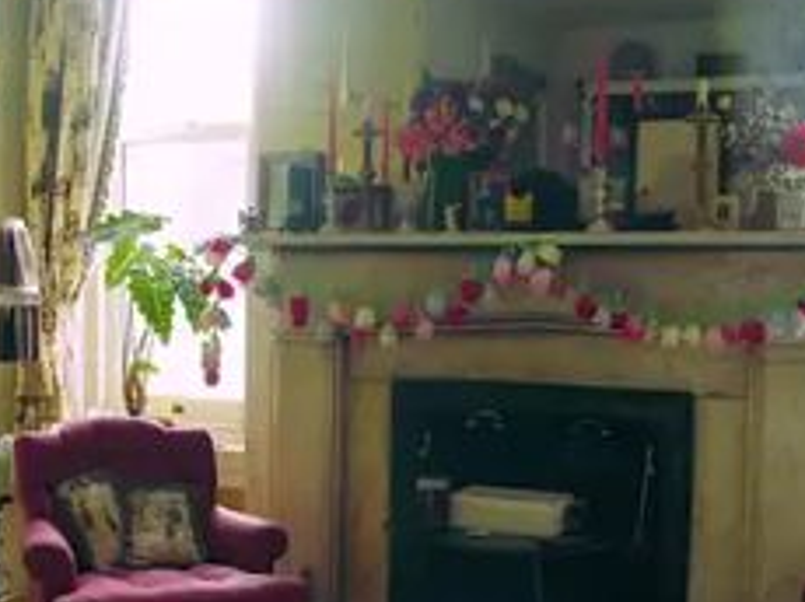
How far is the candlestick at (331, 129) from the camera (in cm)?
481.8
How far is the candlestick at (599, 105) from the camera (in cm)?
424.2
